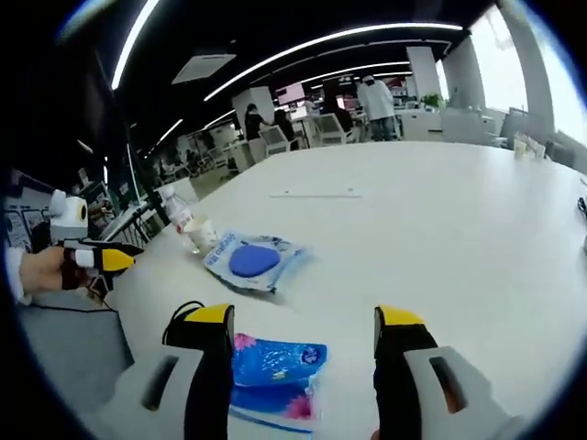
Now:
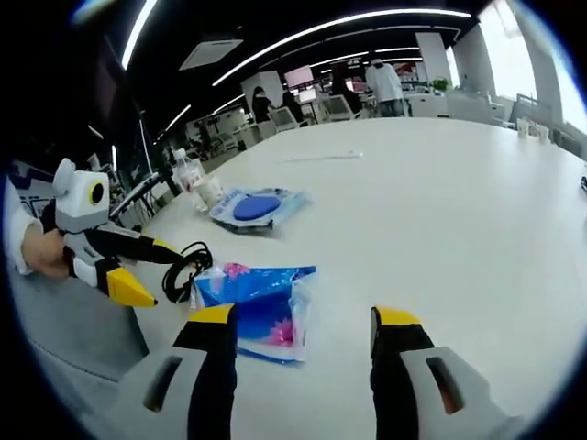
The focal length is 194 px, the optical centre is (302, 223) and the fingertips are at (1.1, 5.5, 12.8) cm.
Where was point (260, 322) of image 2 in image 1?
[275, 399]
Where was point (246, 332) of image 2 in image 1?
[261, 406]
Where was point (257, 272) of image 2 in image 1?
[262, 344]
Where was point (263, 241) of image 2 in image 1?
[265, 305]
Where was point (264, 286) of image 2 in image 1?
[276, 368]
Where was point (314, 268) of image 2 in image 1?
[324, 347]
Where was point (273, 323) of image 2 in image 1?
[289, 400]
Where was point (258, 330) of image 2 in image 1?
[273, 406]
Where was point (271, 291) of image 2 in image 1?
[286, 380]
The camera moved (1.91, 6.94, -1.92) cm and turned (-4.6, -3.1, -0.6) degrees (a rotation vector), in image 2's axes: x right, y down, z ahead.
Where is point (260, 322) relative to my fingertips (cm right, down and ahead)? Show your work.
In image 1: (275, 399)
Lens distortion: too large to triangulate
Estimated depth ~ 16.6 cm
Right of the camera ~ -4.0 cm
Down from the camera ~ 9.4 cm
Offset = (right, down, depth) - fingertips = (-4.0, 9.4, 16.6) - (1.1, 5.5, 12.8) = (-5.1, 3.9, 3.8) cm
Is that point where the fingertips would close? no
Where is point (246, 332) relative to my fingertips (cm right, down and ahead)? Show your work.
In image 1: (261, 406)
Lens distortion: too large to triangulate
Estimated depth ~ 16.3 cm
Right of the camera ~ -5.5 cm
Down from the camera ~ 10.6 cm
Offset = (right, down, depth) - fingertips = (-5.5, 10.6, 16.3) - (1.1, 5.5, 12.8) = (-6.6, 5.1, 3.5) cm
Is that point where the fingertips would close? no
